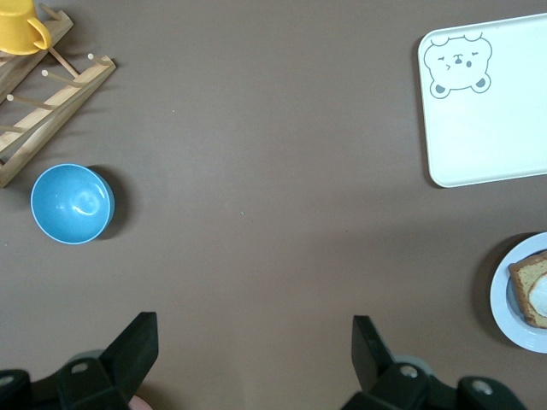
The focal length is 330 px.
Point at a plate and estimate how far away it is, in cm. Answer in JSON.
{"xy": [483, 79], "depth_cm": 56.7}
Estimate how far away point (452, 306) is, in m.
0.61
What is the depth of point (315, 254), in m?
0.61
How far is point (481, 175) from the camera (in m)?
0.58
